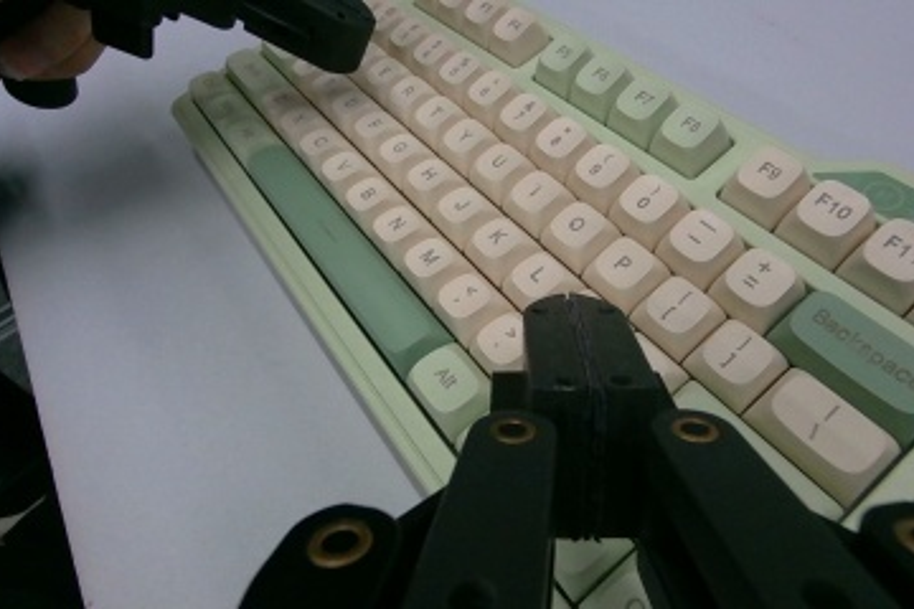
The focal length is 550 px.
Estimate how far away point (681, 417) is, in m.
0.070
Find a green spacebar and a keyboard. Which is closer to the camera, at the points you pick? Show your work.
Green spacebar: at (407, 333), depth ~ 15.4 cm
Keyboard: at (481, 176), depth ~ 18.2 cm
Depths: 15.4 < 18.2
Closer to the camera: green spacebar
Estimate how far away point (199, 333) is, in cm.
20.1
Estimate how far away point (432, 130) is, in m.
0.198
